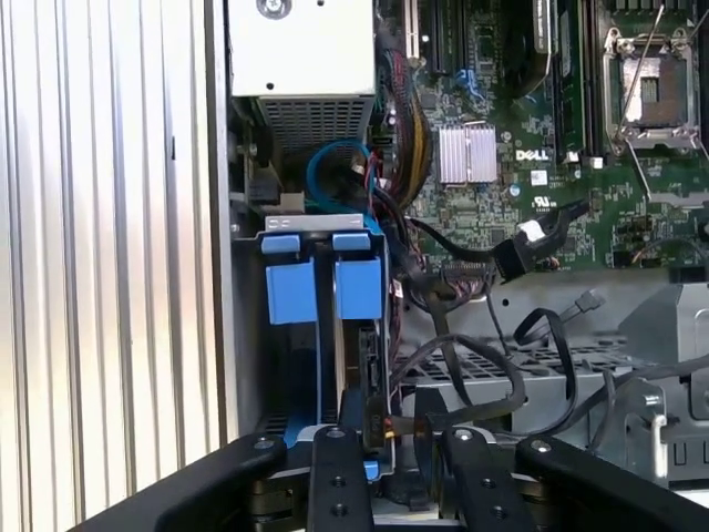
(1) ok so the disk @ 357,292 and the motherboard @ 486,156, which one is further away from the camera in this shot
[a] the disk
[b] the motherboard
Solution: [b] the motherboard
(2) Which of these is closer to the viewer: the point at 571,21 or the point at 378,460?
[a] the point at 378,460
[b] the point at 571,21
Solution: [a] the point at 378,460
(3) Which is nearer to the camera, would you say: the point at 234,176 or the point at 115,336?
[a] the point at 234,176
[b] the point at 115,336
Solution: [a] the point at 234,176
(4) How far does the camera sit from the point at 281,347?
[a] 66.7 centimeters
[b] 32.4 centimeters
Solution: [b] 32.4 centimeters
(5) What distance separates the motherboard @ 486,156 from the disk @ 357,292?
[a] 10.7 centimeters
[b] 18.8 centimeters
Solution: [b] 18.8 centimeters
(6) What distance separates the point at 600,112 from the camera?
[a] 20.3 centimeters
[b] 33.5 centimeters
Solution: [b] 33.5 centimeters
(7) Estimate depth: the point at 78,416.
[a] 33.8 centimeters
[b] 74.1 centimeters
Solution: [a] 33.8 centimeters
